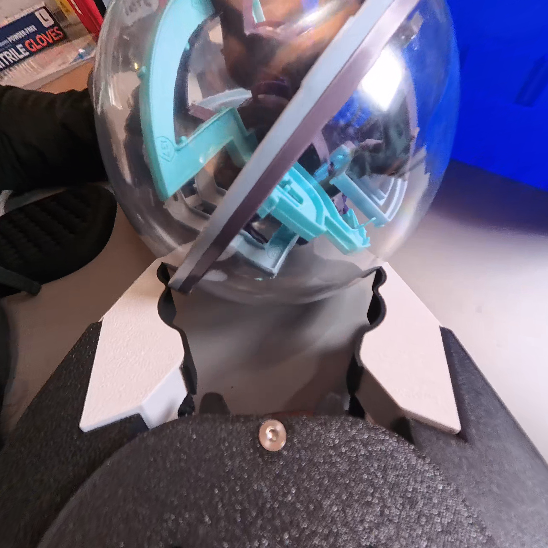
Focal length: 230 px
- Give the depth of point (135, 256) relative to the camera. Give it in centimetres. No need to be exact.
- Approximately 23 cm.
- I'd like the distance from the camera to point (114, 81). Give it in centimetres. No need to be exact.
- Roughly 7 cm from the viewpoint.
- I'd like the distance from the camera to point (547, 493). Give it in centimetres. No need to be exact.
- Point (547, 493) sits about 4 cm away.
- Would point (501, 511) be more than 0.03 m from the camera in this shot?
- Yes.
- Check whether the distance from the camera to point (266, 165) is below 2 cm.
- No.
